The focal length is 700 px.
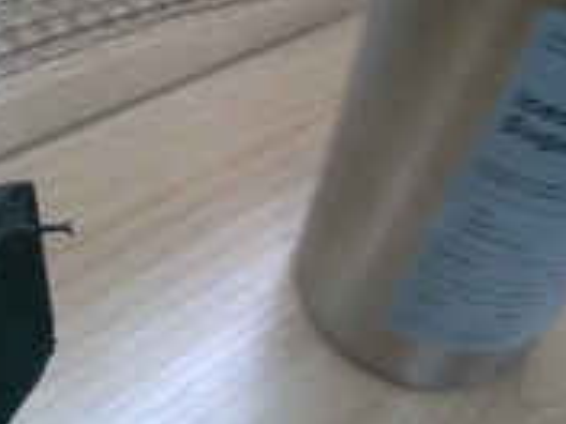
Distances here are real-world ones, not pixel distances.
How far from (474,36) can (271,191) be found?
136 millimetres

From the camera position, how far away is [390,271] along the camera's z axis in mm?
187

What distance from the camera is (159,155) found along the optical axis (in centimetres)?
26.4

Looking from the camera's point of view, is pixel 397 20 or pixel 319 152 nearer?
pixel 397 20

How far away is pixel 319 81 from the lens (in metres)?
0.307

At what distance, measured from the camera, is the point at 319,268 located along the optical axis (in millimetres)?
214

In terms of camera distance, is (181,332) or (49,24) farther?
(49,24)

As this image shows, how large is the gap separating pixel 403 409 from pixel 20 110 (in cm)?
17.7

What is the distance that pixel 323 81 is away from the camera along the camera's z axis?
307 mm

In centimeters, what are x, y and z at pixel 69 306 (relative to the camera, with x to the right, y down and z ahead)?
(-6.6, 3.0, 21.8)

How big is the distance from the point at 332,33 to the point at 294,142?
7.8 cm

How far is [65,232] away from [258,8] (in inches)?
6.19

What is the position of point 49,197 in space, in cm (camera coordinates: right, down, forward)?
(-8.0, -0.5, 24.3)

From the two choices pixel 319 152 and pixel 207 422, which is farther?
pixel 319 152

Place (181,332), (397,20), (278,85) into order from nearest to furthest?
(397,20), (181,332), (278,85)

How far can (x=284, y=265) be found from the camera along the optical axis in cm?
24.1

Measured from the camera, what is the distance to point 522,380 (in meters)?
0.226

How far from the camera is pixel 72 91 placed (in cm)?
27.8

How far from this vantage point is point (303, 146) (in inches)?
10.99

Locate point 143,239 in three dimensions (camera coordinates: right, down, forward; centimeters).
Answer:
(-4.7, 0.9, 23.8)

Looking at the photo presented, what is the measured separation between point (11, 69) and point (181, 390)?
0.153 metres

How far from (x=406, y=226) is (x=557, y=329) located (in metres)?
0.101

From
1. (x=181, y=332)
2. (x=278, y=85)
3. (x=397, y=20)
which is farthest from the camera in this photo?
(x=278, y=85)
